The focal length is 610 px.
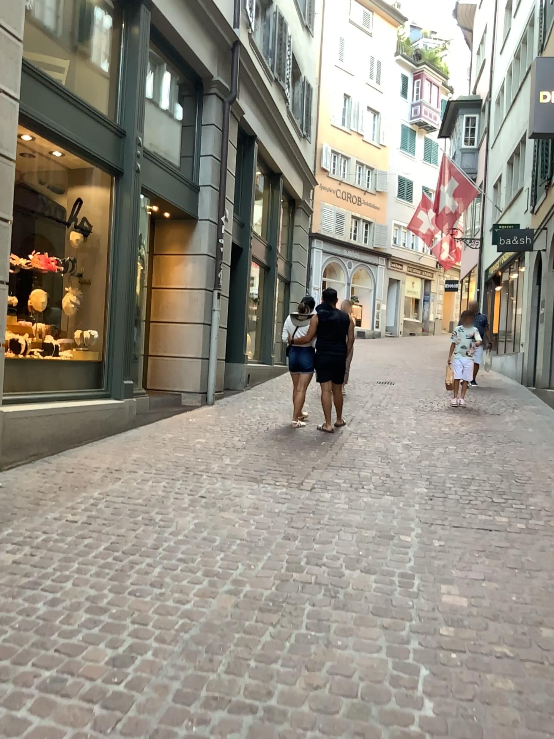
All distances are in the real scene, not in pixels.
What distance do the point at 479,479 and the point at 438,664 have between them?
9.21ft

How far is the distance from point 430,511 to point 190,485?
1.69 meters

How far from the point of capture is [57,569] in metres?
3.02

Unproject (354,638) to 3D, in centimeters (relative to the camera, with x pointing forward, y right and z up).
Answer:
(249, 32, -112)

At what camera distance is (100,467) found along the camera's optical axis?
15.7ft

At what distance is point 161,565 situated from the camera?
3109 mm

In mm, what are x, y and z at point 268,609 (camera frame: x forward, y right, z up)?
(2715, -33, -1094)

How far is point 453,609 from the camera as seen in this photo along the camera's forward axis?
276cm

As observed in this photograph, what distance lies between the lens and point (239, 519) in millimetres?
3824

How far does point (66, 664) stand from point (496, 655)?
5.36 feet

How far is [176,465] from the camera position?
16.2 ft

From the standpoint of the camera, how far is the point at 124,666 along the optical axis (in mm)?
2240

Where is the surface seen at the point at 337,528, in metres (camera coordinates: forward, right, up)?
(3.73, 0.37, -1.01)

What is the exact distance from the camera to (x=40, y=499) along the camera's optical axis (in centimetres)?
403

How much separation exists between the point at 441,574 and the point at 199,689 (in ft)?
4.87

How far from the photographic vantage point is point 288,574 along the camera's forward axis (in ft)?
10.1
